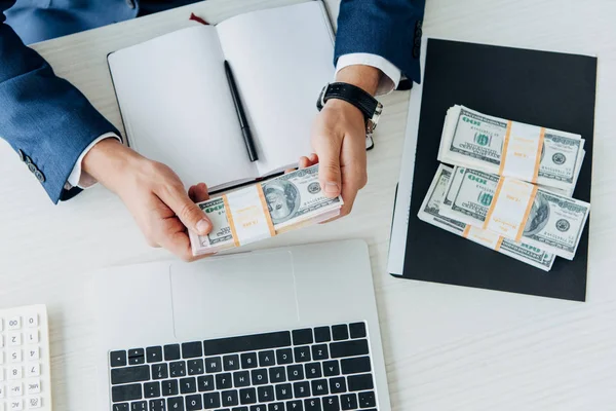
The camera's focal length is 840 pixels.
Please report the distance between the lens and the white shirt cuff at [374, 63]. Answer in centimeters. 94.6 cm.
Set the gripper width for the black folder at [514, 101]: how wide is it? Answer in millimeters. 198 mm.
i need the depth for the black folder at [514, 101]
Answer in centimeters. 96.5 cm.
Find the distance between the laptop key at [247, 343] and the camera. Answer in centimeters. 87.6 cm.
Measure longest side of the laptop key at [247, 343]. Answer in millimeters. 89 mm.
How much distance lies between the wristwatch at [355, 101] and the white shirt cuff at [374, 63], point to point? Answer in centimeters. 5.7 cm.
